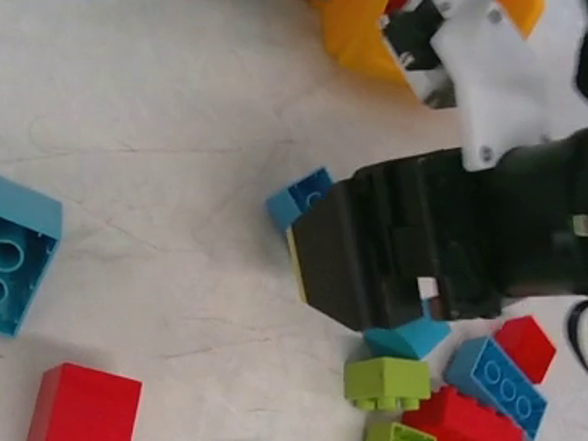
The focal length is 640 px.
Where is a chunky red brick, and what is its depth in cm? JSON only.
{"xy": [83, 425], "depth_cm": 23.2}
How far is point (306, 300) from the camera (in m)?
0.278
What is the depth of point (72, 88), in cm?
29.2
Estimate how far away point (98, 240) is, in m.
0.283
